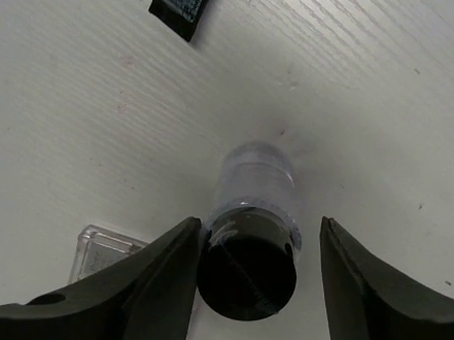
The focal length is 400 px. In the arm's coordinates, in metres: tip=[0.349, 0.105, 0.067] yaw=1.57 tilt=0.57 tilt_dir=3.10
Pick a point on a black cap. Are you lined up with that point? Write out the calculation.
Black cap: pixel (248, 243)
Spot straight below the gripper: (260, 227)
Gap right in the image ≈ -0.003 m
Gap up in the image ≈ 0.011 m (measured parallel to the ground, though from here the point appears below the landing spot)
Image right, in the arm's axes = (cos(yaw), sin(yaw)) = (cos(1.57), sin(1.57)) = (0.001, 1.000)
Image up, in the arm's axes = (-sin(yaw), cos(yaw)) = (-1.000, 0.001)
Move = gap right * image right + gap up * image up = -0.003 * (0.001, 1.000) + 0.011 * (-1.000, 0.001) = (-0.011, -0.003) m
Target = tip + move = (0.349, 0.105) + (-0.011, -0.003) = (0.338, 0.102) m
Distance to move = sqrt((-0.011)^2 + (-0.003)^2) = 0.011 m
Lined up (within 0.02 m)? 0.011 < 0.02, so yes
